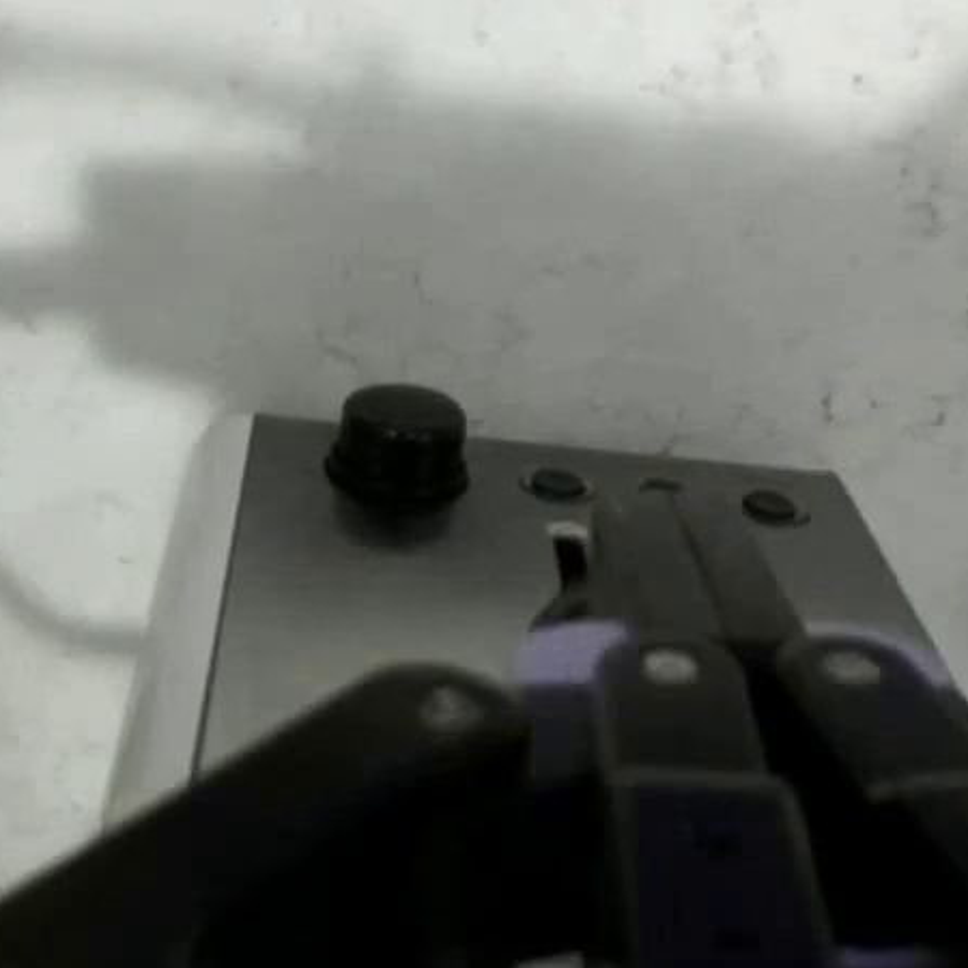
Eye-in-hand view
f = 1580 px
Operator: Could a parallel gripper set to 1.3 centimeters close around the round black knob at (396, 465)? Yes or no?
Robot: no
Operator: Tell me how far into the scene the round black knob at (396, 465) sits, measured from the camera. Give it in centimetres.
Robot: Roughly 31.2 centimeters.
